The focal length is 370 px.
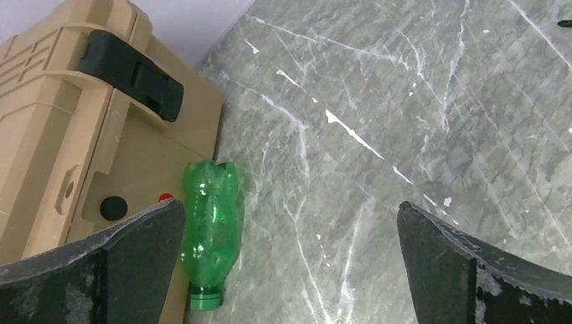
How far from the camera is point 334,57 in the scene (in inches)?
17.96

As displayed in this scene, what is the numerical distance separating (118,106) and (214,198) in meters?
0.130

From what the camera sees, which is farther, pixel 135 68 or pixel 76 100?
pixel 135 68

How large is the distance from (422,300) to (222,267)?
0.316 meters

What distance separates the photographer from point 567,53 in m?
0.305

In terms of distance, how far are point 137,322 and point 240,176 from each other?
14.04 inches

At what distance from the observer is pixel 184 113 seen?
452mm

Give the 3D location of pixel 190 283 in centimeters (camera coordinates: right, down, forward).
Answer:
(-11.0, 13.9, 43.1)

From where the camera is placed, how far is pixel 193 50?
60.7cm

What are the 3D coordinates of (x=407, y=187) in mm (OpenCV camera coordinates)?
(114, 24, 340)

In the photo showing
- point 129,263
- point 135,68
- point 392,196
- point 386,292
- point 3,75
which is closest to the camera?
point 129,263

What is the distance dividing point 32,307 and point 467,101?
356mm

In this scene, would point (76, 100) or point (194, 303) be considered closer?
point (76, 100)

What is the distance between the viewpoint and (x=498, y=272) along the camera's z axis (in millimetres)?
75

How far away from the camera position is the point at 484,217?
0.294 m

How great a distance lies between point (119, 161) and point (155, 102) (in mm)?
72

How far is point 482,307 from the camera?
0.076m

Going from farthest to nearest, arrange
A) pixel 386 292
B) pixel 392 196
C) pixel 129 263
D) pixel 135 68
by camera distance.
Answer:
pixel 135 68 > pixel 392 196 > pixel 386 292 > pixel 129 263

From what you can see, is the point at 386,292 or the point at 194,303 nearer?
the point at 386,292

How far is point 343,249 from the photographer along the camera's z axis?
353mm

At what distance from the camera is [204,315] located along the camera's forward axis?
41.4 centimetres

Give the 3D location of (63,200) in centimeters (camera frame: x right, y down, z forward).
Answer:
(-18.1, 3.2, 31.0)
